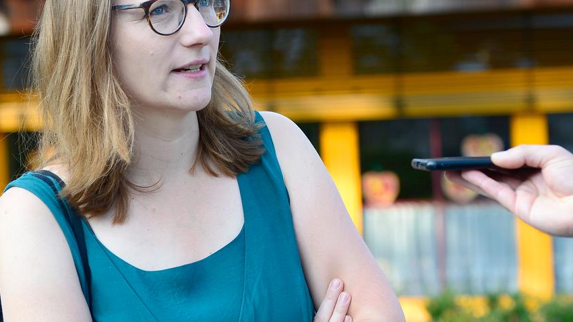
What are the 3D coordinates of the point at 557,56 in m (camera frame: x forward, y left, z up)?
(5.55, -1.57, 0.61)

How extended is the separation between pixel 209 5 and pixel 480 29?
3907 mm

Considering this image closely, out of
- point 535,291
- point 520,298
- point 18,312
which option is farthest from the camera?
point 535,291

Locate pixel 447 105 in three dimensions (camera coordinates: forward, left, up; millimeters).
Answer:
(5544, -930, 322)

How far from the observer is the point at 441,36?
220 inches

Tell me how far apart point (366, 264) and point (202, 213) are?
35 centimetres

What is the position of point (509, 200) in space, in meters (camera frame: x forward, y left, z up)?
(1.73, -0.40, -0.07)

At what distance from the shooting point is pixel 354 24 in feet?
18.5

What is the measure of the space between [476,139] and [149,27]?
13.1ft

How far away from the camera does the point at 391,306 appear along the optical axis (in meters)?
1.93

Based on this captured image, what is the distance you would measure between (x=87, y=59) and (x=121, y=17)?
106 mm

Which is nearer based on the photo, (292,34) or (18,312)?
(18,312)

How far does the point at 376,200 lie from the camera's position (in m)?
5.68

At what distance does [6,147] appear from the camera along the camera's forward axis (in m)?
5.76

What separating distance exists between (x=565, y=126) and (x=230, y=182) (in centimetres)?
399

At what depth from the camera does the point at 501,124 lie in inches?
220

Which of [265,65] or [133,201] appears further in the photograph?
[265,65]

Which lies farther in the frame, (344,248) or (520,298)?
(520,298)

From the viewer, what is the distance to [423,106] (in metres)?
5.55

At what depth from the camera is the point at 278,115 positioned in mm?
2167

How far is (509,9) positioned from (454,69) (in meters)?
0.47

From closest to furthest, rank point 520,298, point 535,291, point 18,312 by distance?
1. point 18,312
2. point 520,298
3. point 535,291

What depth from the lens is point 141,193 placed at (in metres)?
1.92
